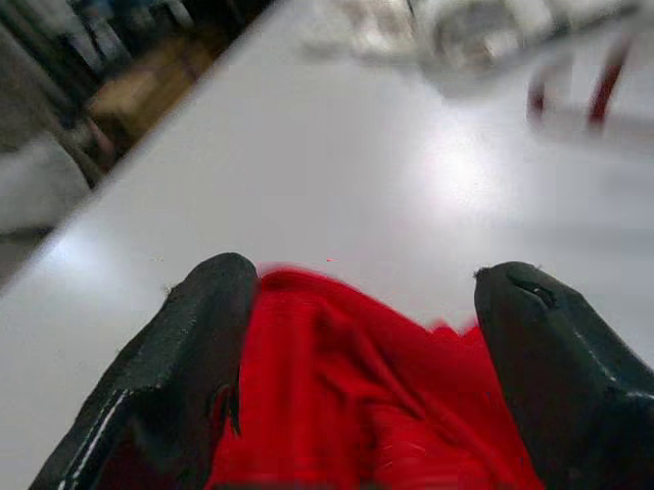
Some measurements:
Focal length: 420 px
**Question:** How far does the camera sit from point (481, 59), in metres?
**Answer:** It's roughly 0.37 m from the lens.

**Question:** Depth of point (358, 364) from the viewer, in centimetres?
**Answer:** 22 cm, roughly.

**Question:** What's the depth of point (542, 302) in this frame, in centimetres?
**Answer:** About 7 cm.

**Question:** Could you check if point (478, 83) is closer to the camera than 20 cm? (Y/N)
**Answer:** N

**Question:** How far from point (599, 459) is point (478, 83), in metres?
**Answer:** roughly 0.38 m

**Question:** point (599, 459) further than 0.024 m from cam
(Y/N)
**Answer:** Y

